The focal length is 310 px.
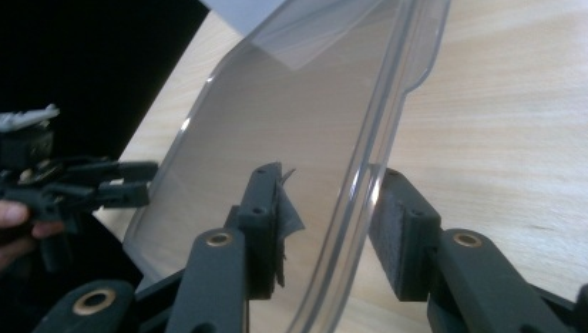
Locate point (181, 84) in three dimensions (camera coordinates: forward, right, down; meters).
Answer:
(0.465, -0.169, -0.123)

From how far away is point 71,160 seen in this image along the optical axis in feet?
1.071

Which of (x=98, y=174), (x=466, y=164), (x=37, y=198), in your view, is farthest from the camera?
(x=98, y=174)

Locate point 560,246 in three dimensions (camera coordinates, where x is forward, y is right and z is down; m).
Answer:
(0.101, 0.088, 0.027)

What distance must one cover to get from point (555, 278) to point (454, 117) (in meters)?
0.078

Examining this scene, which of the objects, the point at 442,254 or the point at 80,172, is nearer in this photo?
the point at 442,254

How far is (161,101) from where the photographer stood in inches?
19.34

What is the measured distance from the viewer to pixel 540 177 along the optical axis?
114mm

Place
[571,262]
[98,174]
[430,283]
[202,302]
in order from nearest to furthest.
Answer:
[202,302], [430,283], [571,262], [98,174]

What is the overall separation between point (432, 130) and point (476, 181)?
0.035 m

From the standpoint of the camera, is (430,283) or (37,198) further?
(37,198)

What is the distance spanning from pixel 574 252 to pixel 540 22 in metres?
0.107

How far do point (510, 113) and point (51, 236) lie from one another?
0.387m

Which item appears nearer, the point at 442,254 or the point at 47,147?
the point at 442,254

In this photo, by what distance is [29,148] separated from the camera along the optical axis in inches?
11.11

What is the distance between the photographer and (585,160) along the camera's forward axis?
0.108 m

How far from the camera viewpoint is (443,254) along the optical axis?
6.7 cm

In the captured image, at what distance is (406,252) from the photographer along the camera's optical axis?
2.92 inches

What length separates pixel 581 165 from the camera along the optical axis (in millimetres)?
108

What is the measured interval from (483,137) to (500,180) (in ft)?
0.072

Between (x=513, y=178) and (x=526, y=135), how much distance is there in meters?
0.019

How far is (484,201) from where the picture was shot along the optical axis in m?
0.122

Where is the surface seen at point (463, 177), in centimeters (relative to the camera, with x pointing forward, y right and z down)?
(13.2, 7.3, 0.5)
